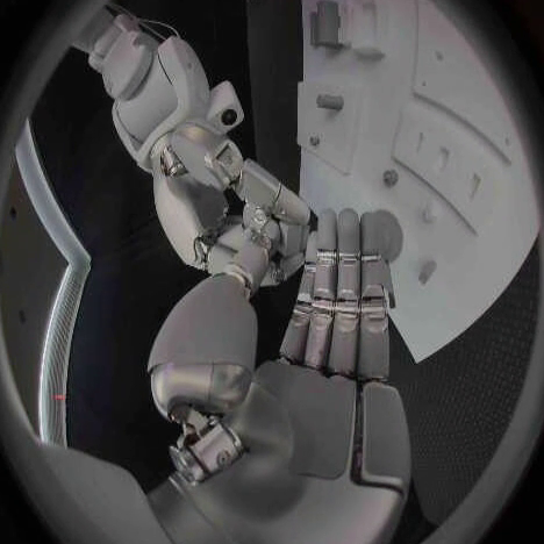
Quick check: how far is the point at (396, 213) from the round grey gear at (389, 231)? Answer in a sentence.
The Euclidean distance from the point at (396, 213) to the round grey gear at (389, 231) measures 21 millimetres.
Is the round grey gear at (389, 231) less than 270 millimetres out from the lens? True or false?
True.
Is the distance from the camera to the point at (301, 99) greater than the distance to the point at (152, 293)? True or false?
False.
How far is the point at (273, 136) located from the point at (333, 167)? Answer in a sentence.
In the real scene, the point at (273, 136) and the point at (333, 167) are separated by 287 millimetres, point to point.
